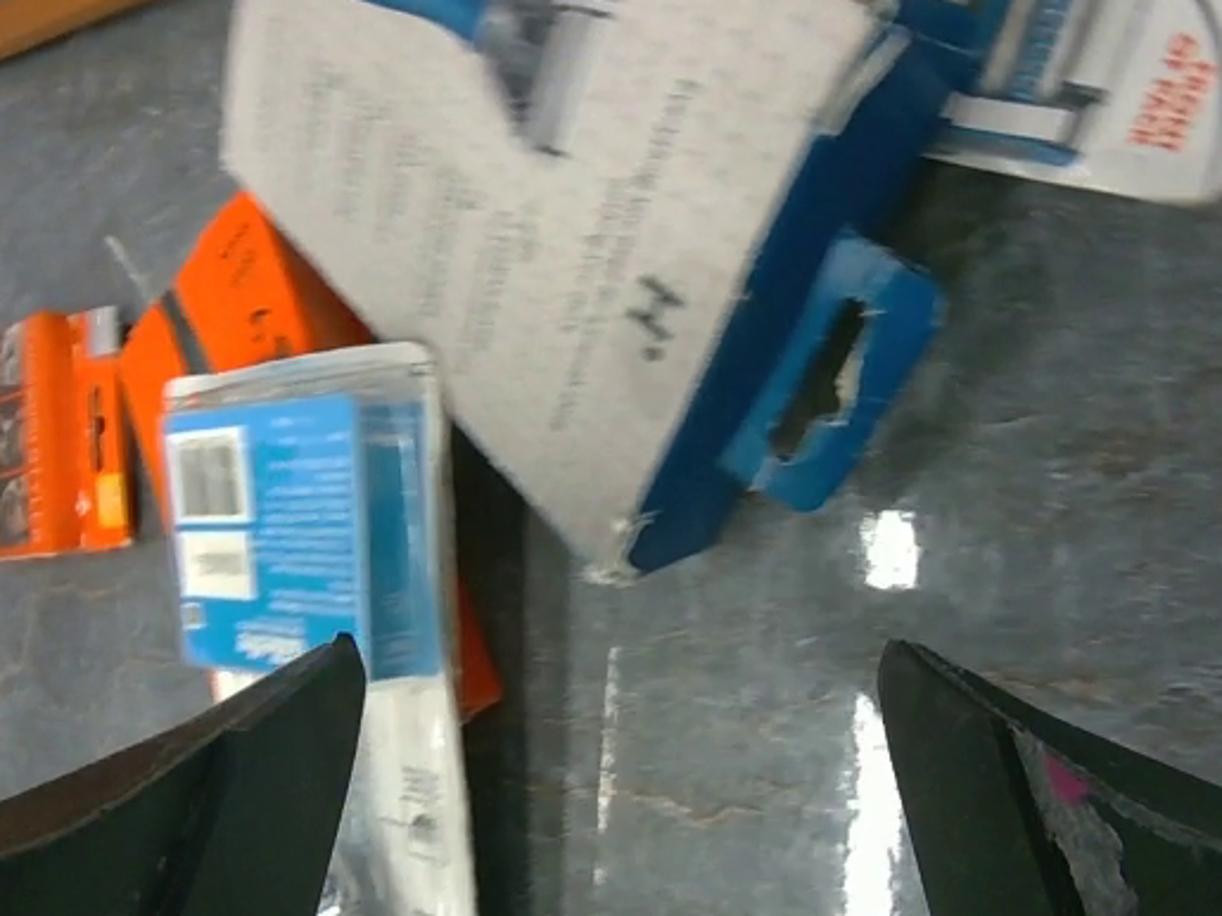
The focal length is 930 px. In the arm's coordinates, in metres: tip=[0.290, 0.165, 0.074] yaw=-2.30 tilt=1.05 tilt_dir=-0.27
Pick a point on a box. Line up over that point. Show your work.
Box: pixel (596, 183)
Where the gripper would land: (800, 638)
Offset right in the image ~ -0.012 m
Offset up in the image ~ 0.084 m
Image right, in the arm's axes = (cos(yaw), sin(yaw)) = (cos(-2.30), sin(-2.30)) = (-0.666, -0.746)
Image up, in the arm's axes = (-sin(yaw), cos(yaw)) = (0.746, -0.666)
Move = offset right * image right + offset up * image up = -0.012 * (-0.666, -0.746) + 0.084 * (0.746, -0.666) = (0.071, -0.047) m
Target = tip + move = (0.290, 0.165) + (0.071, -0.047) = (0.361, 0.118) m
Distance to move = sqrt(0.071**2 + (-0.047)**2) = 0.085 m
Lined up to begin with (within 0.02 m)? 0.085 >= 0.02, so no
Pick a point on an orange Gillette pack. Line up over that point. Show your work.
Orange Gillette pack: pixel (10, 425)
Where the gripper would land: (800, 638)
Offset right in the image ~ -0.349 m
Offset up in the image ~ 0.074 m
Image right, in the arm's axes = (cos(yaw), sin(yaw)) = (cos(-2.30), sin(-2.30)) = (-0.666, -0.746)
Image up, in the arm's axes = (-sin(yaw), cos(yaw)) = (0.746, -0.666)
Move = offset right * image right + offset up * image up = -0.349 * (-0.666, -0.746) + 0.074 * (0.746, -0.666) = (0.288, 0.211) m
Target = tip + move = (0.290, 0.165) + (0.288, 0.211) = (0.578, 0.376) m
Distance to move = sqrt(0.288**2 + 0.211**2) = 0.357 m
Lined up to begin with (within 0.02 m)? 0.357 >= 0.02, so no
